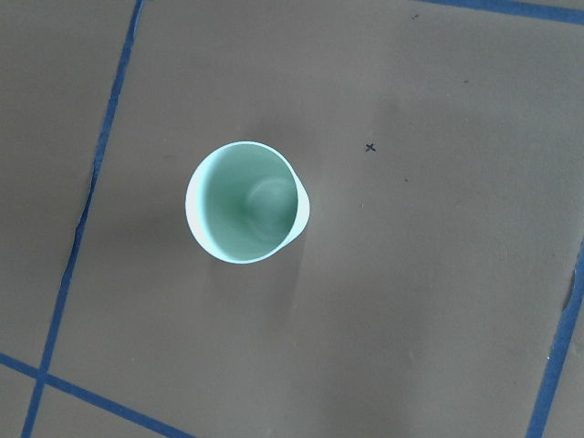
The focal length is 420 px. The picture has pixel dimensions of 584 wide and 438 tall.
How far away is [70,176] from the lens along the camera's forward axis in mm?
390

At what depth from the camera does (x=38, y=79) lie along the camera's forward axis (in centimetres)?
40.2

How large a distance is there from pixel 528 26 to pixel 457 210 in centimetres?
14.2

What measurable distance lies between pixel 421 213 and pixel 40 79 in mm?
370

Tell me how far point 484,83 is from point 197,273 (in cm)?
27.0

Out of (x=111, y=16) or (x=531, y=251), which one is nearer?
(x=531, y=251)

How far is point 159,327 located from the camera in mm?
364

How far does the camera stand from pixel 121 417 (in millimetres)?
369

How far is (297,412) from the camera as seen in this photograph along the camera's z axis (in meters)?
0.334

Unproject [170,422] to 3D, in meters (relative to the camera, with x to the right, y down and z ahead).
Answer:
(-0.105, 0.175, 0.359)

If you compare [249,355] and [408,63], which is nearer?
[408,63]

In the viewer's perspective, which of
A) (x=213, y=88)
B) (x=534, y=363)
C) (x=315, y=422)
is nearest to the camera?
(x=534, y=363)

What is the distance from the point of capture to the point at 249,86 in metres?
0.353

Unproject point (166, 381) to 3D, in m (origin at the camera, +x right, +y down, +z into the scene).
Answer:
(-0.108, 0.141, 0.361)

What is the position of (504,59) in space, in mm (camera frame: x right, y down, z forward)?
(154, -116, 308)

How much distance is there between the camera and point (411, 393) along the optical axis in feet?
1.035

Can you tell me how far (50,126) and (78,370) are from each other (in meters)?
0.227

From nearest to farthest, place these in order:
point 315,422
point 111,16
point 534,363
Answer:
point 534,363, point 315,422, point 111,16

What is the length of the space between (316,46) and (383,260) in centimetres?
17.9

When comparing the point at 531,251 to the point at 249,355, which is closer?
the point at 531,251

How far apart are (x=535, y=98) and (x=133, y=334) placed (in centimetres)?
37.2

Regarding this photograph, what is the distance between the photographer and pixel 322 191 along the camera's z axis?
13.21 inches

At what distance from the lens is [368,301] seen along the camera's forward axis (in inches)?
12.79
